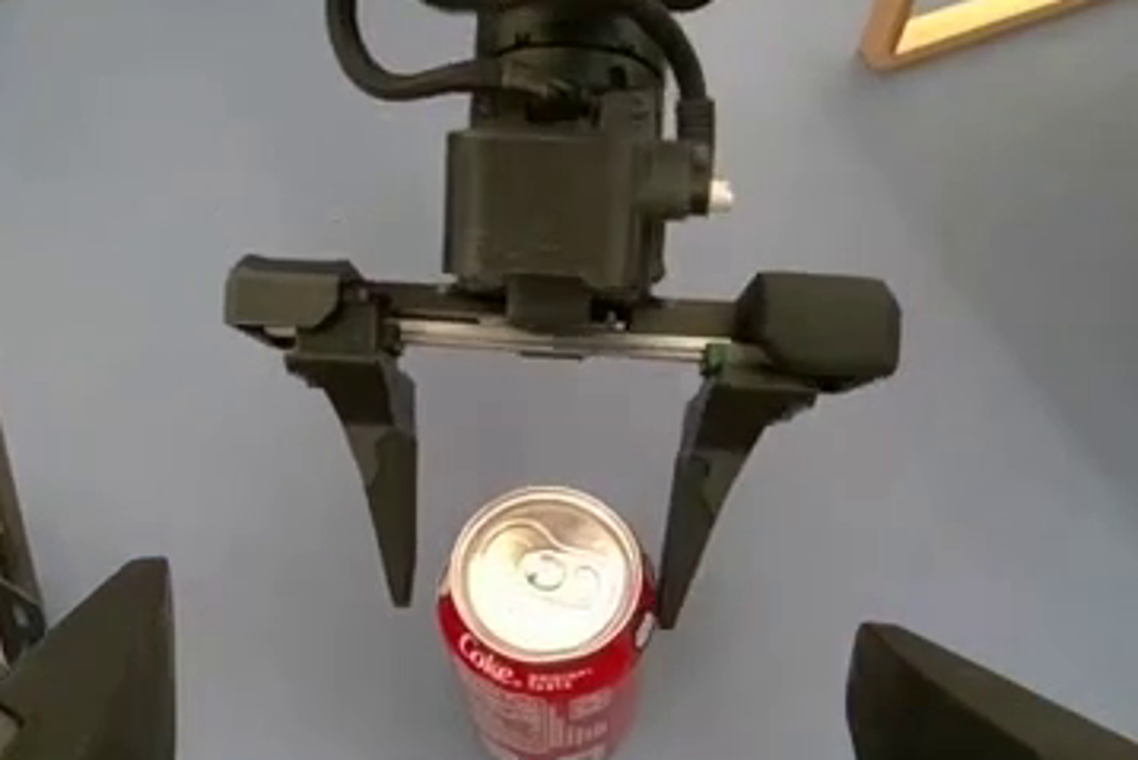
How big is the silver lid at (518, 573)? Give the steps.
Actual size ≈ 5.3 cm
Endpoints: (449, 573), (640, 573)
Apparent size = 640 - 449 = 191 px
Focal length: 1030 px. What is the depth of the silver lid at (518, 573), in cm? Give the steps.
Distance from the camera = focal length × actual size / apparent size = 1030 × 5.3 / 191 = 28.6 cm
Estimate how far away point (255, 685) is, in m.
0.402
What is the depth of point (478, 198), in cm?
26.0
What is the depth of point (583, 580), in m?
0.285
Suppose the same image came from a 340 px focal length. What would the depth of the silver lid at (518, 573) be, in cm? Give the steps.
Distance from the camera = focal length × actual size / apparent size = 340 × 5.3 / 191 = 9.4 cm
